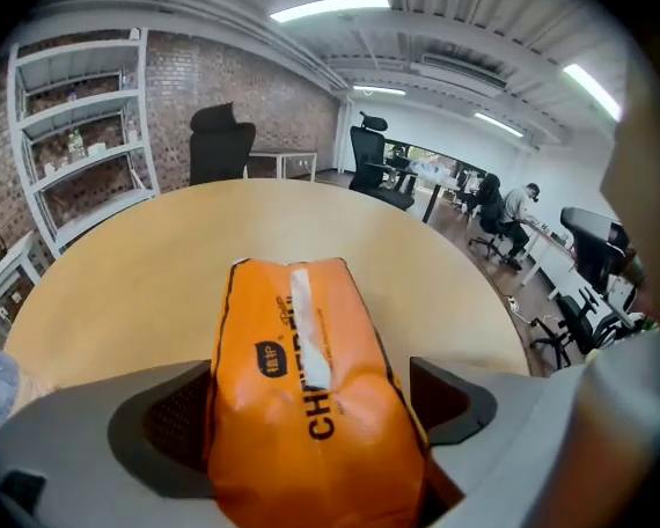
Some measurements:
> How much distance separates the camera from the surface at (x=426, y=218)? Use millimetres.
2001 mm
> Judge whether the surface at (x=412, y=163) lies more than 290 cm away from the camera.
no
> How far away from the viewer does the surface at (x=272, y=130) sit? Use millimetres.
2275 mm
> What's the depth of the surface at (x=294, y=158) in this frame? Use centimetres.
304.9 cm
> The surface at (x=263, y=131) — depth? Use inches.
83.7 in
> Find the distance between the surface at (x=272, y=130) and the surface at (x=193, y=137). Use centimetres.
215.6 cm
